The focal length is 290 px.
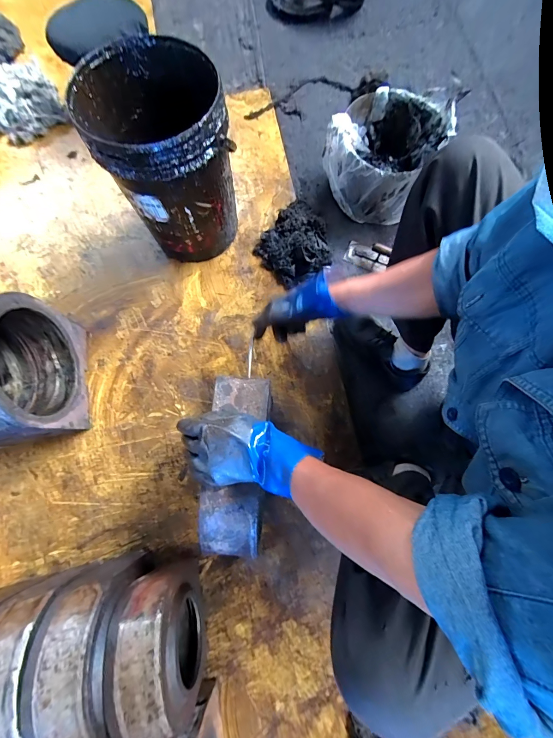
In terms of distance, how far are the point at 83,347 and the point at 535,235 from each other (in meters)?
0.96

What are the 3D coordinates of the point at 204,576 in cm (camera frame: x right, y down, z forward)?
(-17.0, 49.1, 69.8)

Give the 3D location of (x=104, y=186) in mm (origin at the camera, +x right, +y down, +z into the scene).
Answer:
(-560, -595, 959)

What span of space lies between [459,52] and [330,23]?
509 mm

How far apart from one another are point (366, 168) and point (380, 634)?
0.94 m

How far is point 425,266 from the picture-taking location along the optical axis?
1.459ft

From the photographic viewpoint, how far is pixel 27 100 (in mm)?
981

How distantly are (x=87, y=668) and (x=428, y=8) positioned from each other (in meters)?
2.17

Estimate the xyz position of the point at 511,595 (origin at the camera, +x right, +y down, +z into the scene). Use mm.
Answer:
(131, 126, 164)

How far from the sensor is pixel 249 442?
0.43m

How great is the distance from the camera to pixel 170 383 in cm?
80.9

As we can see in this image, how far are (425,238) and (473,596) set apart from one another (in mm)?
495

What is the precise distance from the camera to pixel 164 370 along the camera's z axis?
0.82 metres

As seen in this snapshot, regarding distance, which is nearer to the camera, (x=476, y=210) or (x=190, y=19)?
(x=476, y=210)

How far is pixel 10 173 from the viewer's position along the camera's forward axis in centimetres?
98.4

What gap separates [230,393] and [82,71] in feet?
2.36

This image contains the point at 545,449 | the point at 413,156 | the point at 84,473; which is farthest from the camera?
the point at 413,156

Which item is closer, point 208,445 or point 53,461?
point 208,445

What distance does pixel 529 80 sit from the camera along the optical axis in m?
1.04

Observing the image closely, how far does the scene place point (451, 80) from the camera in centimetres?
109.5

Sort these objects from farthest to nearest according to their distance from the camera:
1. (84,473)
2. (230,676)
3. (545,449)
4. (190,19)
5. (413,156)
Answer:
1. (190,19)
2. (413,156)
3. (84,473)
4. (230,676)
5. (545,449)

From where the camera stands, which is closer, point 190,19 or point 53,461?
point 53,461

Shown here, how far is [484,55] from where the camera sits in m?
1.09
